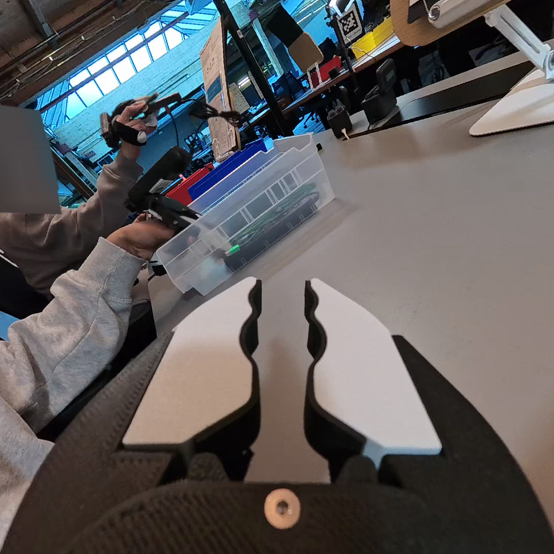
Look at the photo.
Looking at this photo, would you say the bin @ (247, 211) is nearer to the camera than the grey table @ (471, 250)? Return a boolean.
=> false
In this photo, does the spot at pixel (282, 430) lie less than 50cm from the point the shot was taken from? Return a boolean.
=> true
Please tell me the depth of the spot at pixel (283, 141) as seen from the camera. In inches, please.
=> about 21.5in
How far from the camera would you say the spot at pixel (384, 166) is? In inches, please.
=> about 19.0in
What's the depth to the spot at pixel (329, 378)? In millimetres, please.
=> about 78mm
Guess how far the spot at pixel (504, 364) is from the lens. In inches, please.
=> about 6.3in
